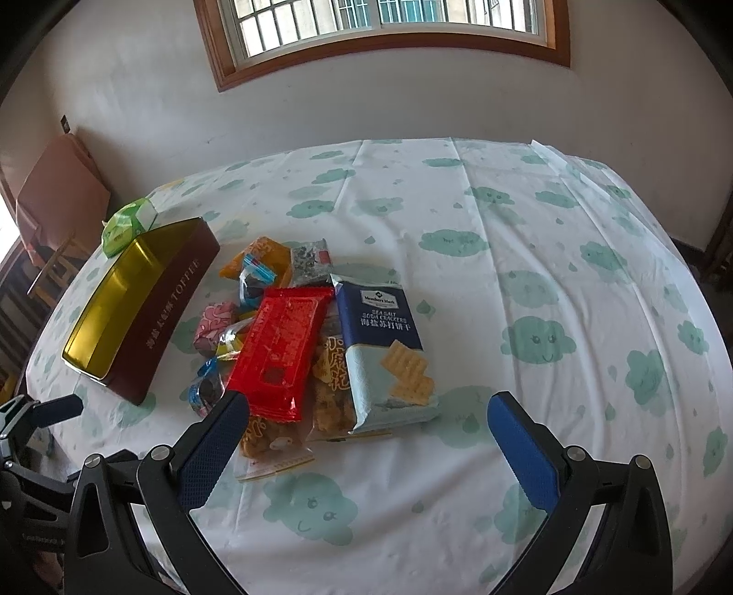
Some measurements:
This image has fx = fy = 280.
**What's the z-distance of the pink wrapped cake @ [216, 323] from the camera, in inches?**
around 8.6 in

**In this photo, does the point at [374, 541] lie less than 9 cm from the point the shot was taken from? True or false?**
false

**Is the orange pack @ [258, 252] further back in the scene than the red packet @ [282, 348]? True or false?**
true

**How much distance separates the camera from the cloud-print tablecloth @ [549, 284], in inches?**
around 8.8 in

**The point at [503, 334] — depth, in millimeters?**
around 202 mm

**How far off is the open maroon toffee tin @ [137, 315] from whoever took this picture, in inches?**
around 8.1 in

